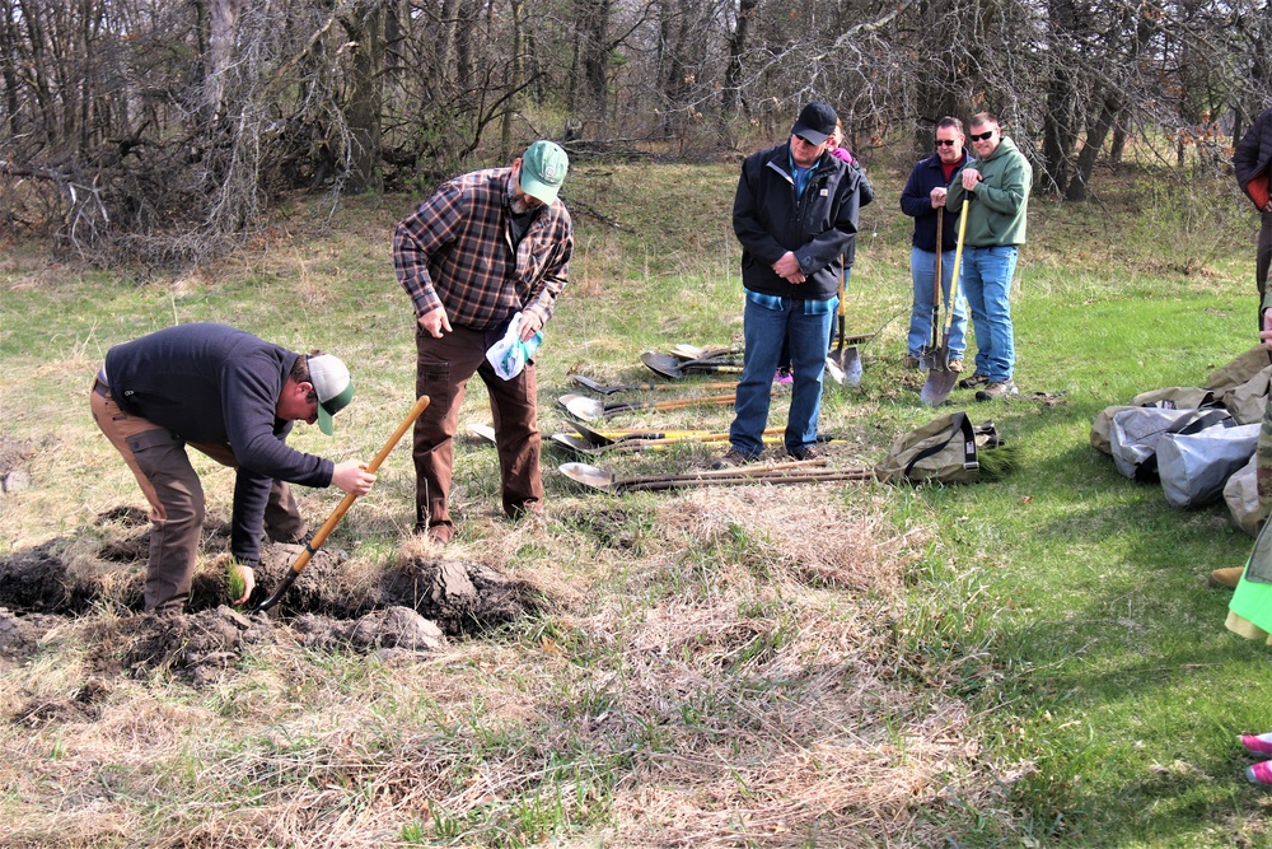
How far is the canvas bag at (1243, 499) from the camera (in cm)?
459.8
